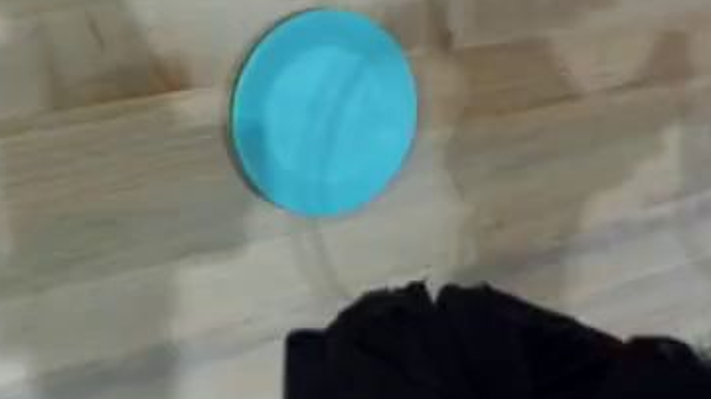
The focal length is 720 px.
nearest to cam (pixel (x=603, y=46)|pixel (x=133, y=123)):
Pixel (x=133, y=123)
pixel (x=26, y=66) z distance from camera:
13.2 inches
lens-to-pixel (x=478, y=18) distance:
18.0 inches
